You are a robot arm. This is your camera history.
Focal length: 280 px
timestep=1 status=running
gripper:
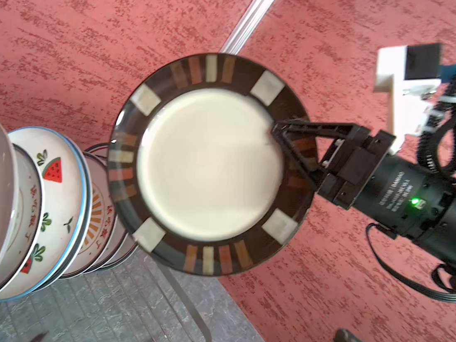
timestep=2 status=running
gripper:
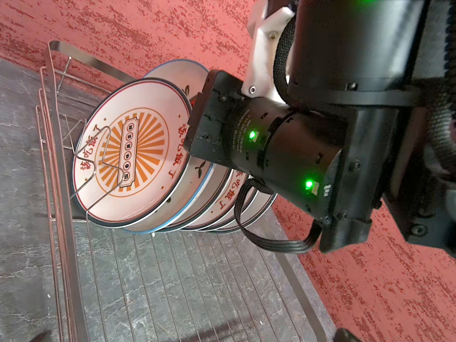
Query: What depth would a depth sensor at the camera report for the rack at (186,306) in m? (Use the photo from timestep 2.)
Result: approx. 0.374m
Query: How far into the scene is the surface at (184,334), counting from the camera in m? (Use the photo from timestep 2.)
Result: approx. 0.344m
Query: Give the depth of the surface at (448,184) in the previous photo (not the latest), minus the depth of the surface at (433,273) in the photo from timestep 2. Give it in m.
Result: -0.396m
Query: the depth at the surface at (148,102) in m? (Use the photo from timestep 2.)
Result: approx. 0.350m
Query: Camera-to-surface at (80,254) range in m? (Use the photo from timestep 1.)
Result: approx. 0.373m
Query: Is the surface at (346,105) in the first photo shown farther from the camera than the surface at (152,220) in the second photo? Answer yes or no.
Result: yes
